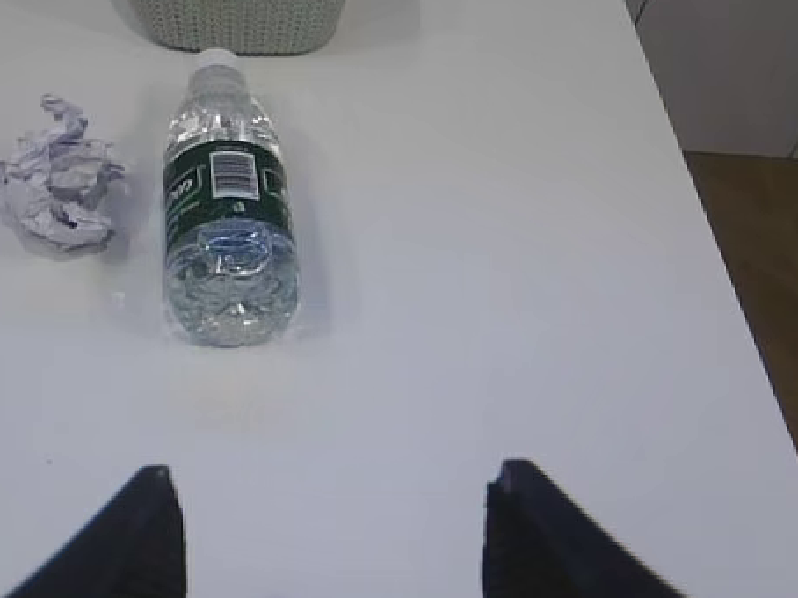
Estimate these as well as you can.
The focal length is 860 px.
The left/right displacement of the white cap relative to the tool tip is 5.7 centimetres to the left.
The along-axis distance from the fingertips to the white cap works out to 39.4 centimetres.
